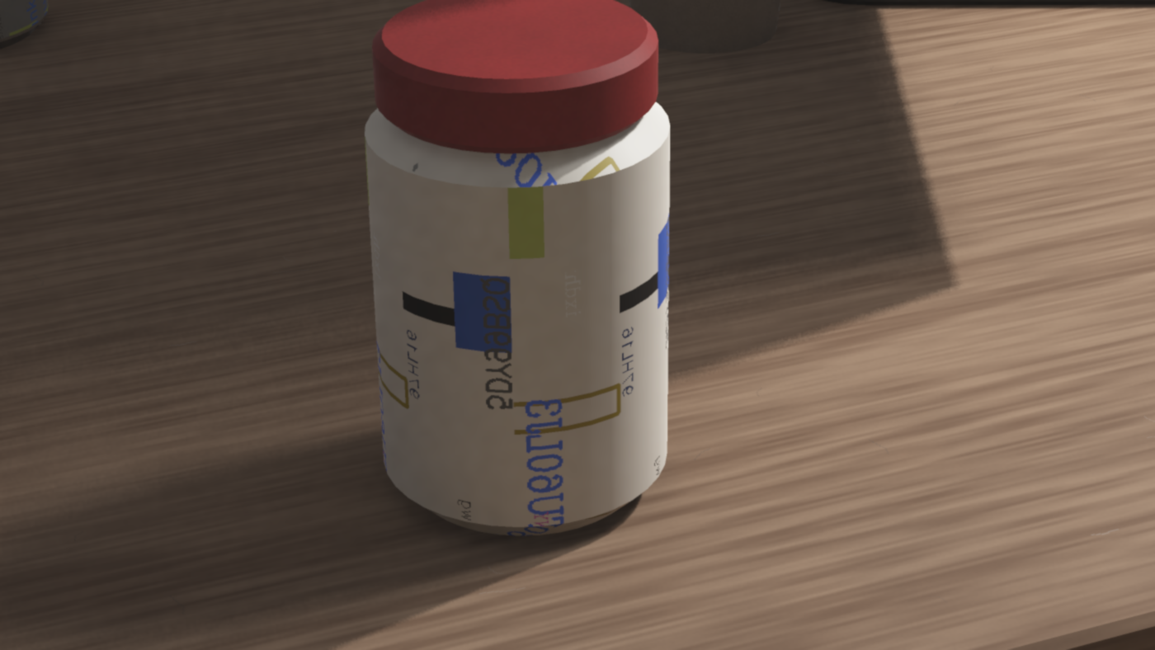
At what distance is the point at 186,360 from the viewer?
0.533 meters

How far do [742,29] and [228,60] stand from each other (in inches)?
6.42

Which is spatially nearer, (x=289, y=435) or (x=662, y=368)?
(x=662, y=368)

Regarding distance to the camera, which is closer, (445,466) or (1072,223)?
(445,466)

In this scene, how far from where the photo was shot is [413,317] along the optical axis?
0.443 m

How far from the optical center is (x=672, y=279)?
569mm

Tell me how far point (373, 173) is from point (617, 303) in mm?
54

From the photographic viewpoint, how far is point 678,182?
2.041ft

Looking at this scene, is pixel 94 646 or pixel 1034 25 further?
pixel 1034 25

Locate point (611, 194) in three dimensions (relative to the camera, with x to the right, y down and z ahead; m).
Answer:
(0.007, -0.025, 0.428)

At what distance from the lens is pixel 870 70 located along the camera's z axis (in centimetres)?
69.6

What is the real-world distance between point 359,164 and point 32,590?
217mm

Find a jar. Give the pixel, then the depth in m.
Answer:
[520,259], 0.428 m

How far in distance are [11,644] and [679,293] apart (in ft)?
0.654

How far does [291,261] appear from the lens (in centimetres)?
58.1

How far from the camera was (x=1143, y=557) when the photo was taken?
0.454 metres

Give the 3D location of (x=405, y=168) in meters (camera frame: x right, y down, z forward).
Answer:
(-0.033, -0.030, 0.428)

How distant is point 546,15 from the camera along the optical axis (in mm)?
446
